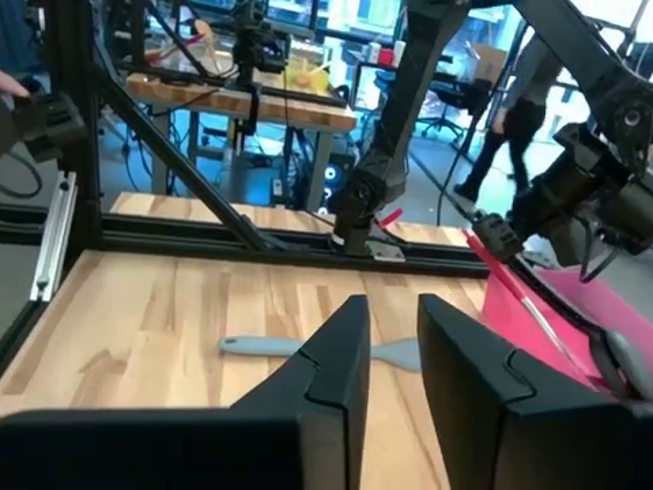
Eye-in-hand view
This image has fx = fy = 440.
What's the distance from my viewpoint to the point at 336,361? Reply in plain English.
Measured from the camera, the point at 336,361 is 71 mm away.
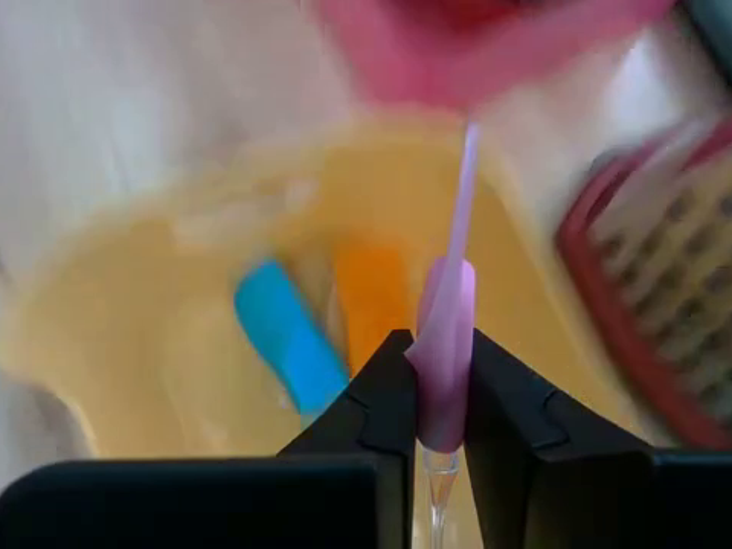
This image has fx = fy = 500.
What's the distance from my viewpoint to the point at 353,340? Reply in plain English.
Measured from the camera, the point at 353,340 is 206 mm away.
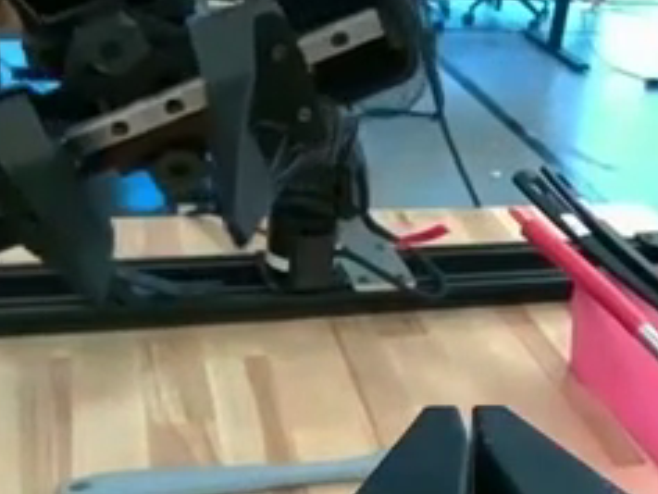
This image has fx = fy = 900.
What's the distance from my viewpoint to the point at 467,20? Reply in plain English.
Measured from the camera, the point at 467,20 is 5070 mm away.
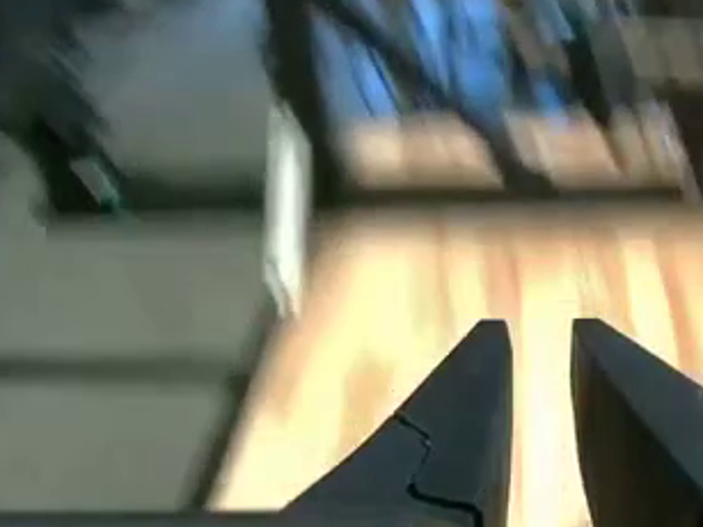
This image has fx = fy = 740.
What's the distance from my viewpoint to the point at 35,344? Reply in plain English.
Measured from the camera, the point at 35,344 is 651 mm away.
